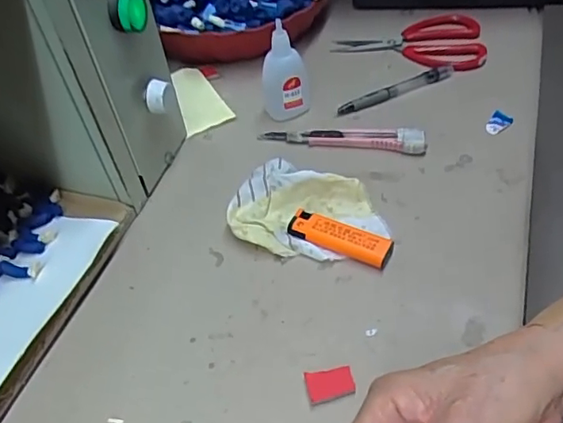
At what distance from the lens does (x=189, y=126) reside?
52.1 cm

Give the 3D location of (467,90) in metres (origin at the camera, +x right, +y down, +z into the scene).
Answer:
(0.194, -0.126, 0.563)

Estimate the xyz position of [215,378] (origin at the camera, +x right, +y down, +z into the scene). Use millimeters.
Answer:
(-43, 109, 351)

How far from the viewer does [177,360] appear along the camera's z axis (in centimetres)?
36.4

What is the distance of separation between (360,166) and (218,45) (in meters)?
0.206

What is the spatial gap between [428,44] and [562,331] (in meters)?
0.417

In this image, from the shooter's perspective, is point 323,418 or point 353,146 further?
point 353,146

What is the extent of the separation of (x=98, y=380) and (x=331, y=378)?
151mm

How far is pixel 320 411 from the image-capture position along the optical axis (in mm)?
327

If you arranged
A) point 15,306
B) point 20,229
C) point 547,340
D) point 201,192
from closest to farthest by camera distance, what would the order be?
point 547,340, point 15,306, point 20,229, point 201,192

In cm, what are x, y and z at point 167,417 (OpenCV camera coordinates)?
(-7.0, 12.8, 33.6)

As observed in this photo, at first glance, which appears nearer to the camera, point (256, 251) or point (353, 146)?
point (256, 251)

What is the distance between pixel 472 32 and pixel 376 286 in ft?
1.175

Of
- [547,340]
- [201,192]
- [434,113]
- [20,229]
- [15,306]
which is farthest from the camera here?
[434,113]

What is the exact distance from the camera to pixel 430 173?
46.2 centimetres

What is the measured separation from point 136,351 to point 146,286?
0.055m

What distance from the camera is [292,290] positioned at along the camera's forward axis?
0.393 meters

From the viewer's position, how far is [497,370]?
0.777 ft

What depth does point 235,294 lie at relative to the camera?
394mm

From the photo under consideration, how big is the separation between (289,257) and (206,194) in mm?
101

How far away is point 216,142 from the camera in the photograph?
520 mm

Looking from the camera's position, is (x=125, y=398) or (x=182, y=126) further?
(x=182, y=126)

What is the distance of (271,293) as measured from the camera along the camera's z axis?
0.393 meters
